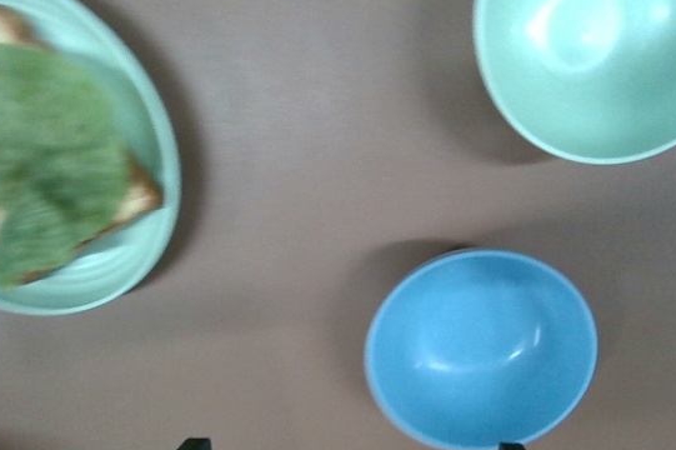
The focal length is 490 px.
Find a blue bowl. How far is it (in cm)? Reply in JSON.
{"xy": [480, 345], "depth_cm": 33.6}
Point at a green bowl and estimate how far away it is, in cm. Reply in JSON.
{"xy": [605, 70], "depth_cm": 26.7}
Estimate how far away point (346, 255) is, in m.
0.323
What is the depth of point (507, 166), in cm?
30.0
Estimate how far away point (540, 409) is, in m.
0.311
